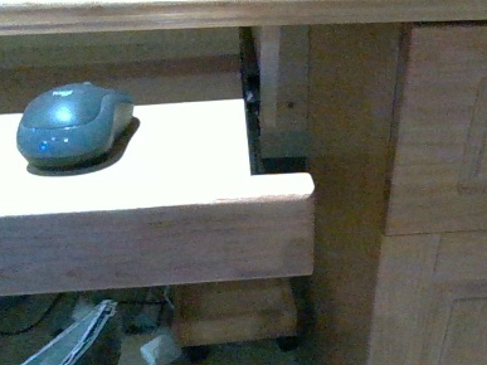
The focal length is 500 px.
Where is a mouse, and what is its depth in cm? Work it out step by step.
Pixel: (71, 126)
Edge pixels: (19, 125), (127, 125)
Size in pixels = 127 − 19 = 108 px
Physical size ≈ 6.3 cm
Distance = focal length × physical size / size in pixels = 500 × 6.3 / 108 = 29.2 cm
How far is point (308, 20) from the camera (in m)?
0.34
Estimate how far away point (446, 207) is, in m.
0.47
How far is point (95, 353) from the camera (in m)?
0.09
